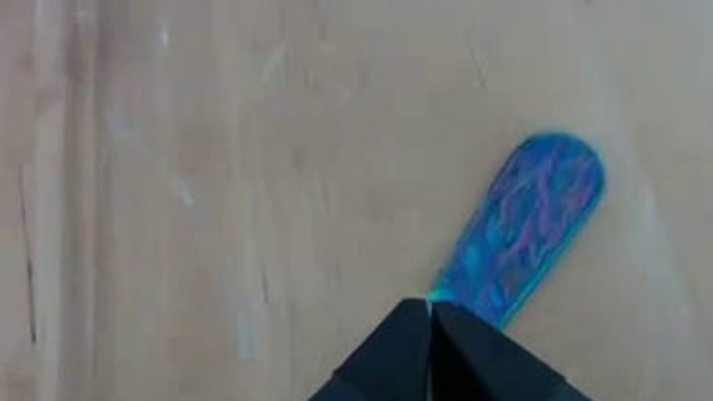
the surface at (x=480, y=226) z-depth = 12 centimeters
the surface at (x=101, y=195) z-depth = 14 centimeters
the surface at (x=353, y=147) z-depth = 14 centimeters
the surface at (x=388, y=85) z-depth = 14 centimeters
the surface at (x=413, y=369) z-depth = 8 centimeters
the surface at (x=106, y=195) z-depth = 14 centimeters
